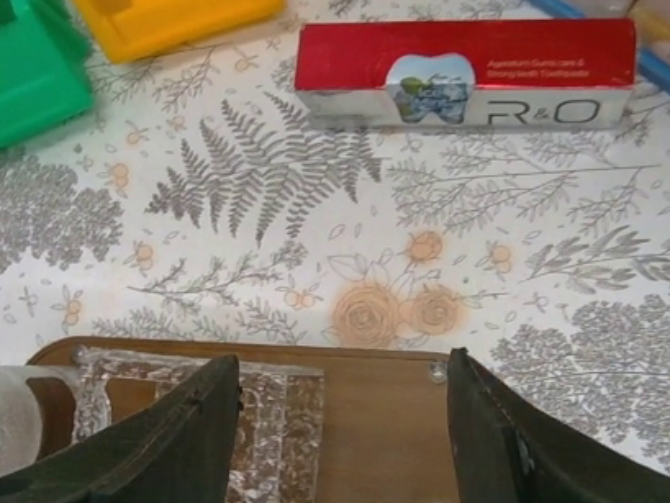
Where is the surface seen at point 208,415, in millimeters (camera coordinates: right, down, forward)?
(-23, 30, 116)

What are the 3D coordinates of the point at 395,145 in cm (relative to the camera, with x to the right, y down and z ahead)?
(3.8, -6.6, 40.3)

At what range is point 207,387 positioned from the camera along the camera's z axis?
119mm

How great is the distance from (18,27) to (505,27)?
1.125ft

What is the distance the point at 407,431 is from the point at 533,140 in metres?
0.19

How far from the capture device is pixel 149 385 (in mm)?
294

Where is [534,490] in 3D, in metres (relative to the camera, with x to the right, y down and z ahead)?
(0.025, 0.030, 0.079)

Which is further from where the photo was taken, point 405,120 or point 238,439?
point 405,120

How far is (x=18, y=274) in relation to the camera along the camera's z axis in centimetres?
44.1

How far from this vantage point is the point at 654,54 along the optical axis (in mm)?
367

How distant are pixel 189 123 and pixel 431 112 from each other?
16.3 cm

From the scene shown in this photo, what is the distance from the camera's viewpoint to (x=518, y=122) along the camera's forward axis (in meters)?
0.38

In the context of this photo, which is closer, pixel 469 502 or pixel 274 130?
pixel 469 502

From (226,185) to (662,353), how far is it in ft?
0.92

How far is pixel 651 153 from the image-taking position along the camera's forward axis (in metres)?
0.37

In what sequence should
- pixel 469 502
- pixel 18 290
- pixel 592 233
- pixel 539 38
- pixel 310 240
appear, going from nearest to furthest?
pixel 469 502 < pixel 539 38 < pixel 592 233 < pixel 310 240 < pixel 18 290

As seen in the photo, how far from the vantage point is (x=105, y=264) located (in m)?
0.43

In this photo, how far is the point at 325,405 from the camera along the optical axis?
0.36m

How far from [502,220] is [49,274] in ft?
0.98

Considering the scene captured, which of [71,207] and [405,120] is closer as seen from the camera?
[405,120]

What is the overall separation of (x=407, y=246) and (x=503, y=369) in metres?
0.09

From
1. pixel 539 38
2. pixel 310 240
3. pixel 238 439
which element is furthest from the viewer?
pixel 310 240

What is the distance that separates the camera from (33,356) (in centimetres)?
39.7
